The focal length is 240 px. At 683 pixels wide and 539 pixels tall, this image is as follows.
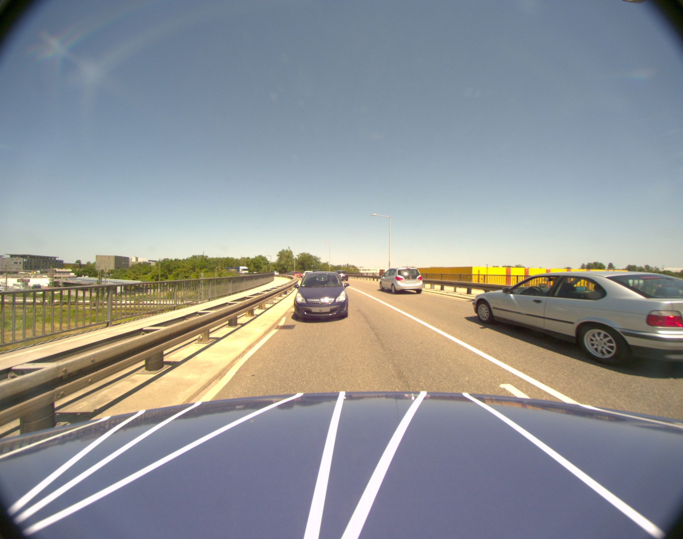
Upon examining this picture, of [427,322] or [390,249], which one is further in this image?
[390,249]

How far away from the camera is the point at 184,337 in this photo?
356 cm

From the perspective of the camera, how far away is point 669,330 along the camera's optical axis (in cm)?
284

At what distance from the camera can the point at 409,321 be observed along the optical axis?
7.41 metres

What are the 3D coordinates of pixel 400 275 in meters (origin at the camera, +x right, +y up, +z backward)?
(3.20, -0.20, -13.43)

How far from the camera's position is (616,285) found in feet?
11.7

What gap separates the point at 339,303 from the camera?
7.19 metres

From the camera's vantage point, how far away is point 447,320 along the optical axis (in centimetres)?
735

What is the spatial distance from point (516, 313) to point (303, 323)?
5.56m

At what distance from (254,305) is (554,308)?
6679mm

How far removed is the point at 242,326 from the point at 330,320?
96.3 inches

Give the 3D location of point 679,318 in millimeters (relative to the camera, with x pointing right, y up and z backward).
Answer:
(3898, -530, -2778)

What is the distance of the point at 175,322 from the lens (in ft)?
22.8

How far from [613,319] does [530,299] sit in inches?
53.5

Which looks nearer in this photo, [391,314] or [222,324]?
[222,324]

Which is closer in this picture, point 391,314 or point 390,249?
point 391,314

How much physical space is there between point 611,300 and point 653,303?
0.66m

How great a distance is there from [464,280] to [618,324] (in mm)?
14620

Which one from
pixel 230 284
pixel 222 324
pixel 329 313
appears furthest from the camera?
pixel 230 284

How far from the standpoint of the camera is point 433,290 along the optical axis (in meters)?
16.1

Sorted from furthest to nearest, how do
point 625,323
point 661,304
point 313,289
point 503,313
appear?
1. point 313,289
2. point 503,313
3. point 625,323
4. point 661,304

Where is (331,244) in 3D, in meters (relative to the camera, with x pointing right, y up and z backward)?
(-2.96, 6.91, -60.93)

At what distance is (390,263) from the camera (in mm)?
32081
